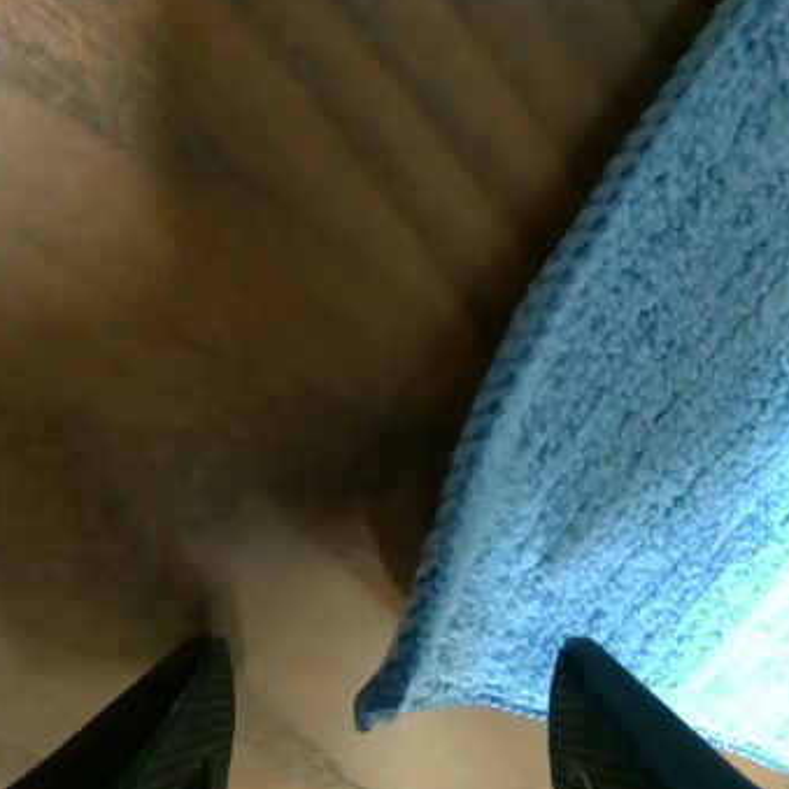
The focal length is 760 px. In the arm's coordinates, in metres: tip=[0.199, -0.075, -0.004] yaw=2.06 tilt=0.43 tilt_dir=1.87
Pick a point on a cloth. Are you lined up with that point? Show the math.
Cloth: at (785, 485)
Going straight down, the gripper lands at: (342, 609)
Offset right in the image ≈ 0.074 m
Offset up in the image ≈ 0.006 m
Image right, in the arm's axes = (cos(yaw), sin(yaw)) = (cos(2.06), sin(2.06)) = (-0.470, 0.883)
Image up, in the arm's axes = (-sin(yaw), cos(yaw)) = (-0.883, -0.470)
Move = offset right * image right + offset up * image up = 0.074 * (-0.470, 0.883) + 0.006 * (-0.883, -0.470) = (-0.040, 0.063) m
New position = tip + move = (0.199, -0.075) + (-0.040, 0.063) = (0.159, -0.012) m
Distance to move = sqrt((-0.040)^2 + 0.063^2) = 0.075 m
Lined up (within 0.02 m)? 0.075 >= 0.02, so no
